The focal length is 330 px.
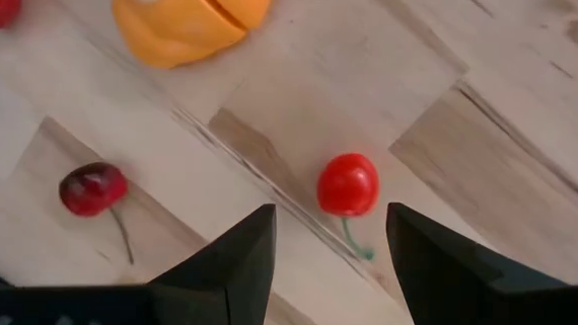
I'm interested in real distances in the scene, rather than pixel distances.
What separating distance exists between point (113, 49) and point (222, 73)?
46 millimetres

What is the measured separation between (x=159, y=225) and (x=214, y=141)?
0.050m

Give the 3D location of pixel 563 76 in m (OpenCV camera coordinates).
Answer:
(0.104, -0.033, 0.118)

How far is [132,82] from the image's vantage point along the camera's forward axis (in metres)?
0.138

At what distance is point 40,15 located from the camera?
13.5cm

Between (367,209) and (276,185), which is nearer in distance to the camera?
(367,209)

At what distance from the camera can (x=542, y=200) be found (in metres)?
0.132

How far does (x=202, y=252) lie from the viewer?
73 mm

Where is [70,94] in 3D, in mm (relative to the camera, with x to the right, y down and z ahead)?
(-93, -29, 143)

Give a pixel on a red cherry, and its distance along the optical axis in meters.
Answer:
(348, 184), 0.120 meters

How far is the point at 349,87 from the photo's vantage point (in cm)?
12.8

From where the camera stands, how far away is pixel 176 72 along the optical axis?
13.5cm

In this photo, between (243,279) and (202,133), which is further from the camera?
(202,133)

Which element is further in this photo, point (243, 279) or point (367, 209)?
point (367, 209)

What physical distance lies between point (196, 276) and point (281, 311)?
0.113 metres

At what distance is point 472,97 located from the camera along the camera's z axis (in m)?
0.124

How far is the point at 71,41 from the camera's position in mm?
136

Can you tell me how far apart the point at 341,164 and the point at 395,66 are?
4.3 centimetres
